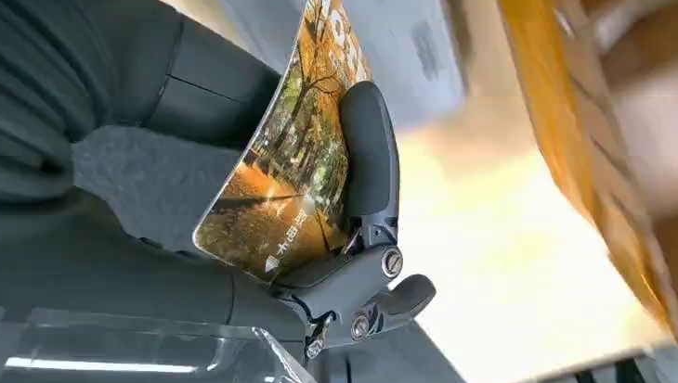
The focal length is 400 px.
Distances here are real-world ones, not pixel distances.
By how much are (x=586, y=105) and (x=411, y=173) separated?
12.5 centimetres

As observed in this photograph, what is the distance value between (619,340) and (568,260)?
0.20 metres

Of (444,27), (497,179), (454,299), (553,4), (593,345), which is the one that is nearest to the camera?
(553,4)

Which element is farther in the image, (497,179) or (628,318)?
(628,318)

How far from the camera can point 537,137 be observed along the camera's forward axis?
0.788 feet

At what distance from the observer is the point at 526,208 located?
0.29 m

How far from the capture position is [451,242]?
12.07 inches

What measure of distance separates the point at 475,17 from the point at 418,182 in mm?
106

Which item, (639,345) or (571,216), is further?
(639,345)

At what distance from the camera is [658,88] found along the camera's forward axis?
6.21 inches

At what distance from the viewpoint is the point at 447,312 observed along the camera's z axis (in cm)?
37.5

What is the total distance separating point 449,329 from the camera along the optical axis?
0.40m

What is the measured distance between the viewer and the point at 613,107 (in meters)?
0.12

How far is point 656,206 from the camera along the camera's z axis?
0.18m

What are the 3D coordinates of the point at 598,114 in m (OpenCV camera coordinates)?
(0.088, -0.026, 0.133)

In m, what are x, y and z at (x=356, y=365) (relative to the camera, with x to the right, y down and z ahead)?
(0.084, 0.839, 1.929)

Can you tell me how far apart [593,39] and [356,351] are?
1.89 metres

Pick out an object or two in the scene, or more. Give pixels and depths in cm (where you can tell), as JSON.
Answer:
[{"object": "sensor", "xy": [394, 32], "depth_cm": 16.7}, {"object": "card", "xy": [293, 161]}]
